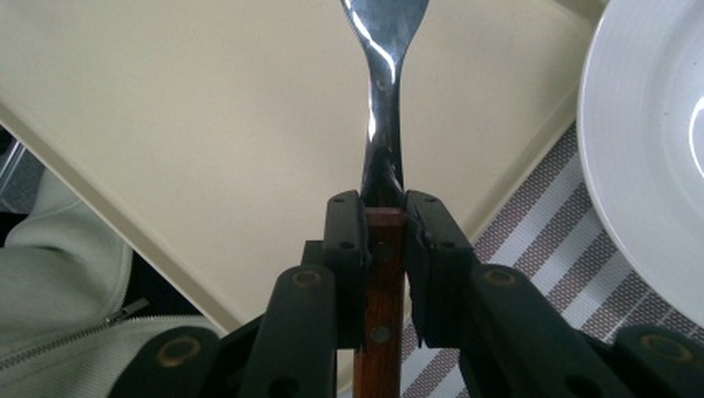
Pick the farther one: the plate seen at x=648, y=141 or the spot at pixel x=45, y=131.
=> The spot at pixel x=45, y=131
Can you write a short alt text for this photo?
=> A black gripper holds a metal utensil by its wooden handle above a cream tray.
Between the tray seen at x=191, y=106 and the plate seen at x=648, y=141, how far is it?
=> Roughly 0.254 m
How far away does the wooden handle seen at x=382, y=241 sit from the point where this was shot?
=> Roughly 0.093 m
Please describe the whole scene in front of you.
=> My black gripper is holding a shiny metal utensil with a reddish-brown wooden handle over a cream tray. A white dish sits on the right, with a grey and white striped cloth or mat beneath it. On the left there is some pale fabric with a zip.
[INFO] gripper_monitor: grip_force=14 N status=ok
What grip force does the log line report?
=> The log line reports a grip force of 14 N.
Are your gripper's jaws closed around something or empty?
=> Closed around a wooden handle
